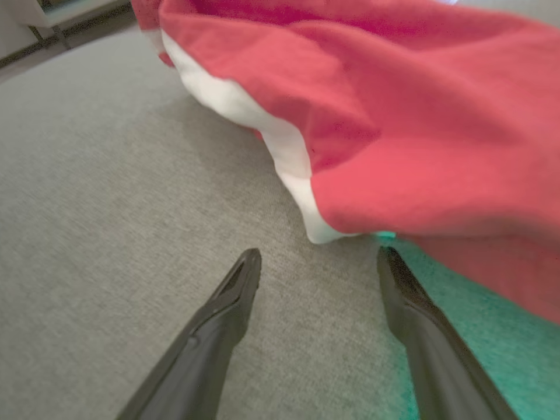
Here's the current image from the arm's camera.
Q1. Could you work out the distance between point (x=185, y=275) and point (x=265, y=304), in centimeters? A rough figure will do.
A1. 4 cm

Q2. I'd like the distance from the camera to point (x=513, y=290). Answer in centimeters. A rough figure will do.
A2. 8 cm

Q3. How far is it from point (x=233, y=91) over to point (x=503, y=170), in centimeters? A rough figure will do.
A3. 11 cm

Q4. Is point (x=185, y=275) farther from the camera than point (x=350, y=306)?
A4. yes

